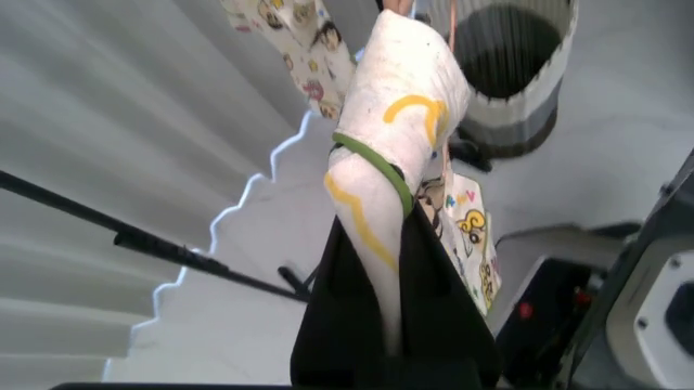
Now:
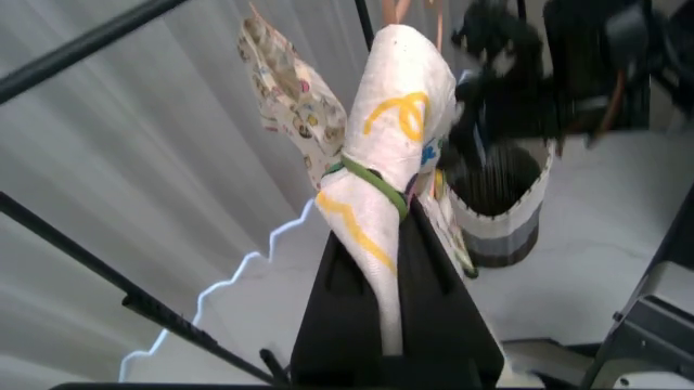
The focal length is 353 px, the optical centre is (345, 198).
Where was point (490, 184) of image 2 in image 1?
[502, 66]
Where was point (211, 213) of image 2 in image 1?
[203, 140]
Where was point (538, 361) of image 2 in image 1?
[561, 247]
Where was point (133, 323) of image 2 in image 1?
[152, 258]
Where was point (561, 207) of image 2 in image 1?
[583, 82]
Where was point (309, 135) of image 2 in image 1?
[280, 25]
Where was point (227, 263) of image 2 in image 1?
[231, 189]
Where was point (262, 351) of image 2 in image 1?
[281, 269]
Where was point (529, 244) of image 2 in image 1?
[548, 126]
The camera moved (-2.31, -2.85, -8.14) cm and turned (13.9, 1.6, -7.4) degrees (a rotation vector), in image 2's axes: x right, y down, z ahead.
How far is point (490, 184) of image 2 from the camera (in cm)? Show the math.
Same point in image 1: (502, 66)
Lens distortion: small
With the camera's turn undone = (502, 66) rotated by (-13.9, -1.6, 7.4) degrees = (492, 177)
Shift in y = 177 - 184 = -7 px, too small to triangulate
Depth by eye ≈ 134.8 cm
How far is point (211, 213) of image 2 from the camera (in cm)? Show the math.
Same point in image 1: (203, 140)
Lens distortion: small
With the camera's turn undone = (203, 140) rotated by (-13.9, -1.6, 7.4) degrees = (197, 207)
Shift in x = 197 - 211 = -14 px
Pixels from centre = 197 - 345 = -148 px
Depth = (focal length × move right - pixels from centre × move ahead) / shift = (353 × (-2.31) - (-148) × (-8.14)) / (-14) = (-815.43 - 1204.72) / (-14) = -2020.15 / (-14) = 144.3 cm
